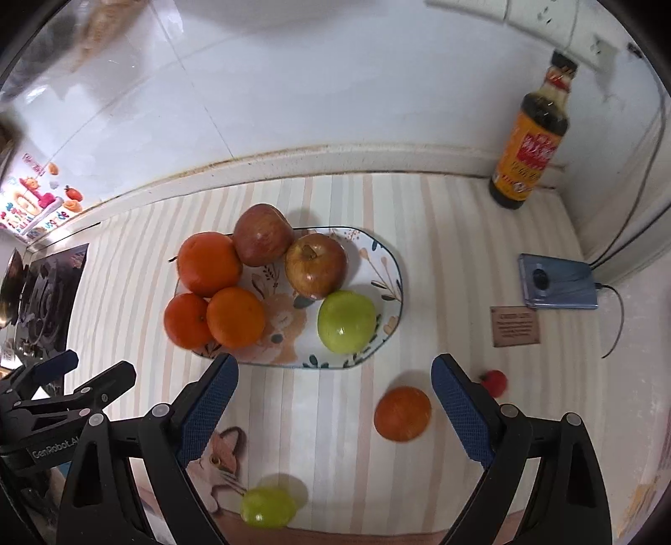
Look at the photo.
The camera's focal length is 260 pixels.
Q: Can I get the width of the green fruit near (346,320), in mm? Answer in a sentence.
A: A grasp on the green fruit near (346,320) requires a jaw opening of about 52 millimetres.
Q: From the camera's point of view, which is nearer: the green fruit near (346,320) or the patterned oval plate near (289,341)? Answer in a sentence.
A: Between the green fruit near (346,320) and the patterned oval plate near (289,341), the one closer to the camera is the green fruit.
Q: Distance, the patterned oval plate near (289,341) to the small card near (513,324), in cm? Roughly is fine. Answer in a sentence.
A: The distance of the patterned oval plate near (289,341) from the small card near (513,324) is about 26 centimetres.
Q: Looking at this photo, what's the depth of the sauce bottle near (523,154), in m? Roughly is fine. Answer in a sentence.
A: The sauce bottle near (523,154) has a depth from the camera of 0.22 metres.
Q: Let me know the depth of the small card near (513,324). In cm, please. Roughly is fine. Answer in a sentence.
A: The distance between the lens and the small card near (513,324) is 25 centimetres.
